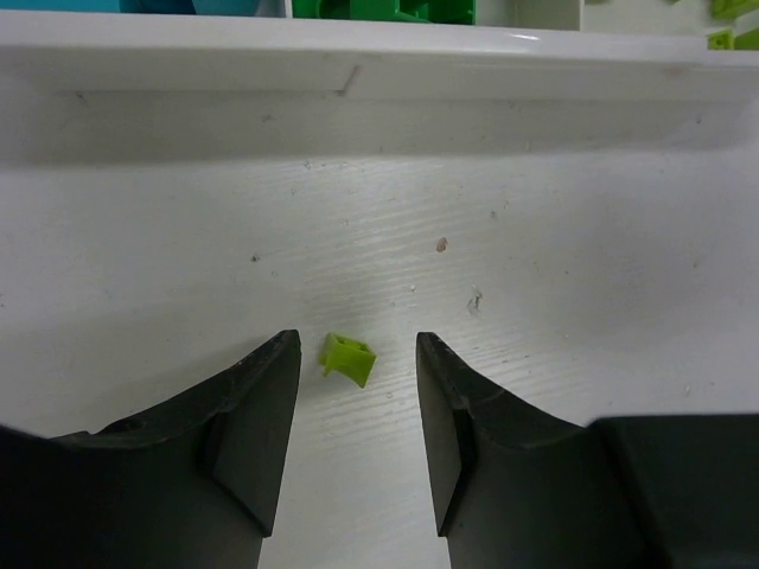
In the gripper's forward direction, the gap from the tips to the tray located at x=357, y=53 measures 27 millimeters.
